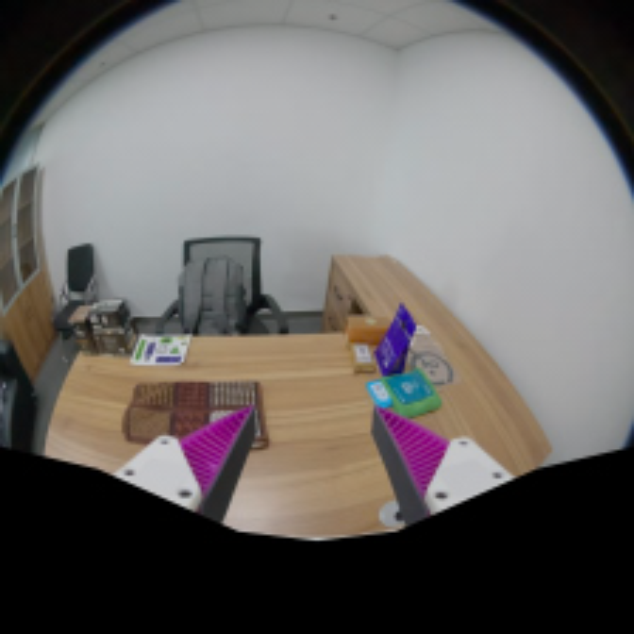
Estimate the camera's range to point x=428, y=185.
117.6 cm
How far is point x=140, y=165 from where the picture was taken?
110.3 cm
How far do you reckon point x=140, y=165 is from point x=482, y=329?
225.8 cm
